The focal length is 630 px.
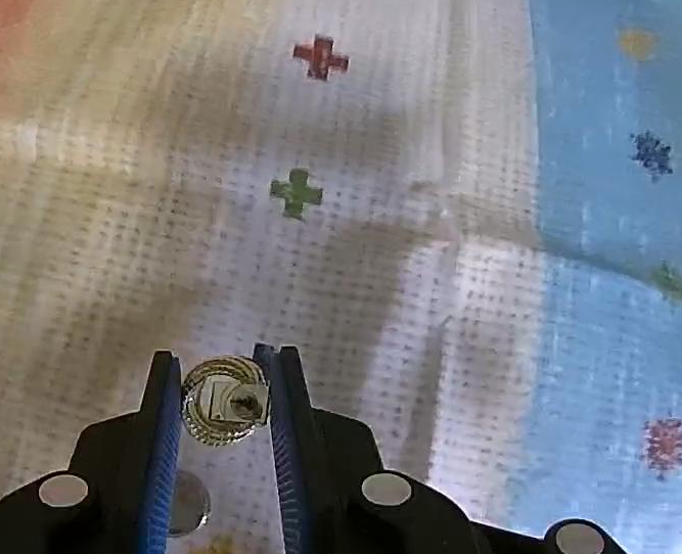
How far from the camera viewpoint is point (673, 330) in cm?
20.7

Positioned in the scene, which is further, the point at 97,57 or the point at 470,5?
the point at 470,5

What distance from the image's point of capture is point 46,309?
0.18m

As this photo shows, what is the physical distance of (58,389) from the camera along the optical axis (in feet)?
0.55

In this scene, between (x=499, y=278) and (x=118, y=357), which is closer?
(x=118, y=357)

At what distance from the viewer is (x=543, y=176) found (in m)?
0.22

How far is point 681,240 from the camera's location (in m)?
0.22

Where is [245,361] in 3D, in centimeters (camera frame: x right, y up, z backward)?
(-1.8, -1.7, -12.2)

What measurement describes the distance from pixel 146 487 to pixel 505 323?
139 millimetres

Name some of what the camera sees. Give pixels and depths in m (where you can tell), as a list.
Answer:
- striped cloth (441, 66): 0.228 m
- gold ring (224, 401)

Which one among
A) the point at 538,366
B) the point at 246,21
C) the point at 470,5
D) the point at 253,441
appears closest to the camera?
the point at 253,441

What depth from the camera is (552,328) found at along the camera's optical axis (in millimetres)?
198

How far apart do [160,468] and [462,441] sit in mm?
114

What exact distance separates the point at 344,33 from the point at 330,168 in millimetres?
61

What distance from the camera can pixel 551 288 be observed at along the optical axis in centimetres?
20.3

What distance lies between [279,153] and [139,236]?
5.3 centimetres

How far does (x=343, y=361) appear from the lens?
184 millimetres

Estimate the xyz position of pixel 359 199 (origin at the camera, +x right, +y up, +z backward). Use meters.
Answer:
(0.006, 0.025, -0.202)
